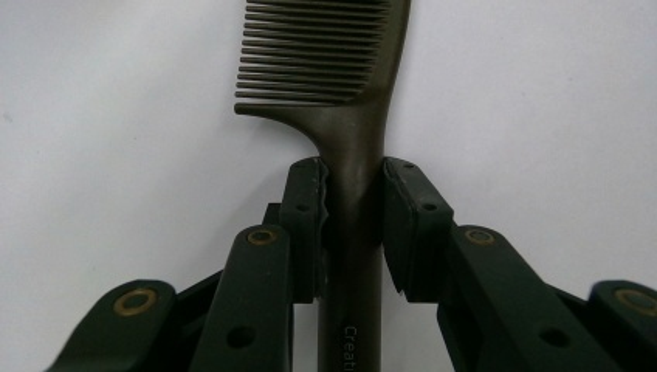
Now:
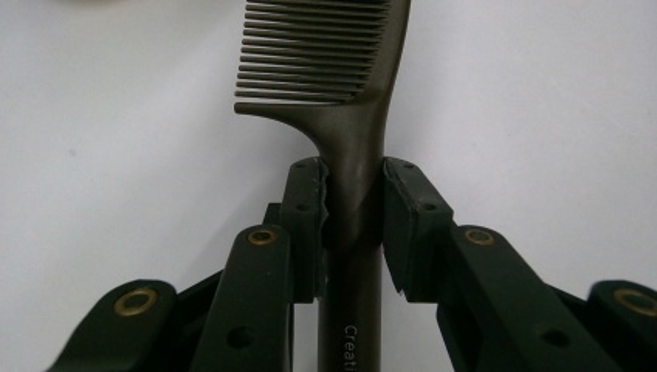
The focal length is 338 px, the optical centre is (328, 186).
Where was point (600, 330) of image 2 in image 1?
on the gripper
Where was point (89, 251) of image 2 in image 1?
[44, 239]
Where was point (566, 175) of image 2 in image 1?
[640, 135]
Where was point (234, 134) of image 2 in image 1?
[208, 86]
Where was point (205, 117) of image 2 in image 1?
[168, 64]
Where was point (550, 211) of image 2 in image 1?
[613, 181]
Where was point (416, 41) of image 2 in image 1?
out of view
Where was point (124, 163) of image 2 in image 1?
[72, 129]
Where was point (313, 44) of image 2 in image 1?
moved
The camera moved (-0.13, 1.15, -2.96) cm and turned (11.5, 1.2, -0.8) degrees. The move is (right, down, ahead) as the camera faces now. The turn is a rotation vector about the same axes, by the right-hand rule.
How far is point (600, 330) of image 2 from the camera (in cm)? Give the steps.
Same point in image 1: it moves with the camera, so can't triangulate
Depth by eye ≈ 5.9 cm
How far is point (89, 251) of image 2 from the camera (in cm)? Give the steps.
Same point in image 1: (44, 239)
Lens distortion: small
With the camera's turn undone = (44, 239) rotated by (-11.5, -1.2, 0.8) degrees = (15, 309)
Disparity in x = 15 - 89 = -74 px
Pixels from centre = 15 - 328 = -313 px
Depth = (focal length × move right - pixels from centre × move ahead) / disparity = (338 × (-0.13) - (-313) × (-2.96)) / (-74) = (-43.94 - 926.48) / (-74) = -970.42 / (-74) = 13.1 cm
